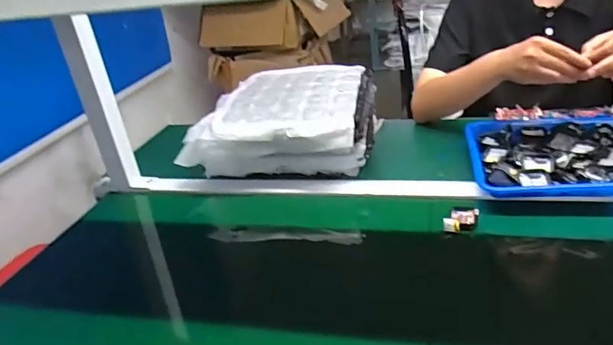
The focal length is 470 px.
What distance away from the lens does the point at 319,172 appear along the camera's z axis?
2.681 feet

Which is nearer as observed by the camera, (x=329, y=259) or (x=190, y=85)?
(x=329, y=259)

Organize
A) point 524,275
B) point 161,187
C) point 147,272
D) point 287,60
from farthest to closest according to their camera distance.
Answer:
point 287,60 > point 524,275 > point 147,272 > point 161,187

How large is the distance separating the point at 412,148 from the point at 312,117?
9.60 inches

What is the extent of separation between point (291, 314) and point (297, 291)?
0.297ft

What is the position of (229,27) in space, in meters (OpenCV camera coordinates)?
(-0.319, -0.601, 1.966)

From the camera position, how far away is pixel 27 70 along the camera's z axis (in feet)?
4.30

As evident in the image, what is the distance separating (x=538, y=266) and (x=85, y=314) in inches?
38.89

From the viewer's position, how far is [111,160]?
2.727 ft

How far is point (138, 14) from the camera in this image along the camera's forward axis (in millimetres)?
1686

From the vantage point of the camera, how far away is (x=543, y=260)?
110.7cm

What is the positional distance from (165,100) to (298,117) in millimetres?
1281

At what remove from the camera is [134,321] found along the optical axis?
38.13 inches

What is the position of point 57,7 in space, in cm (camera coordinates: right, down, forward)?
(-66.1, -44.0, 125.9)

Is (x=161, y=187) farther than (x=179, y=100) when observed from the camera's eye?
No

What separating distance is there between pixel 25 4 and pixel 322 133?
2.860 feet

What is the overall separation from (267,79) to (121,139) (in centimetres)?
30.9

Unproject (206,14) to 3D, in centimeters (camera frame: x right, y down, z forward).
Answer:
(-41.1, -65.0, 195.2)

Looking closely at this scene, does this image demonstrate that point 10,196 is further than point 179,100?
No

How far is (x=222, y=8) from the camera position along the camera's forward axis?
1.93 metres

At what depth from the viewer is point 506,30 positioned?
3.108 ft

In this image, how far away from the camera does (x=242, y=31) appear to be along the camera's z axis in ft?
6.41

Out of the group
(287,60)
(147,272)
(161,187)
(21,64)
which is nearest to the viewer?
(161,187)
